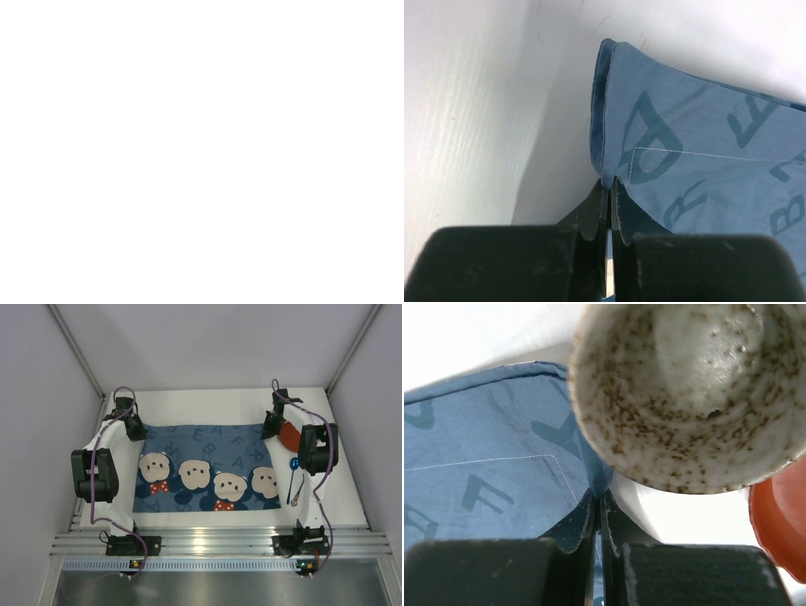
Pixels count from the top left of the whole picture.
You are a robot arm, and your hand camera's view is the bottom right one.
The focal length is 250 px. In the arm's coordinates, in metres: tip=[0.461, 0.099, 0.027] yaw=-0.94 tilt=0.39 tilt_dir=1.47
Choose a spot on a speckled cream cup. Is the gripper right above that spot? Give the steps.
Speckled cream cup: at (693, 392)
Where the gripper would land: (600, 487)
Offset right in the image ~ 0.041 m
Offset up in the image ~ 0.067 m
Image right, in the arm's axes = (cos(yaw), sin(yaw)) = (cos(-0.94), sin(-0.94)) = (0.590, -0.808)
Image up, in the arm's axes = (-sin(yaw), cos(yaw)) = (0.808, 0.590)
Move = offset right * image right + offset up * image up = 0.041 * (0.590, -0.808) + 0.067 * (0.808, 0.590) = (0.078, 0.006) m
Target = tip + move = (0.461, 0.099) + (0.078, 0.006) = (0.539, 0.105) m
Distance to move = sqrt(0.078**2 + 0.006**2) = 0.078 m
Lined up (within 0.02 m)? 0.078 >= 0.02, so no
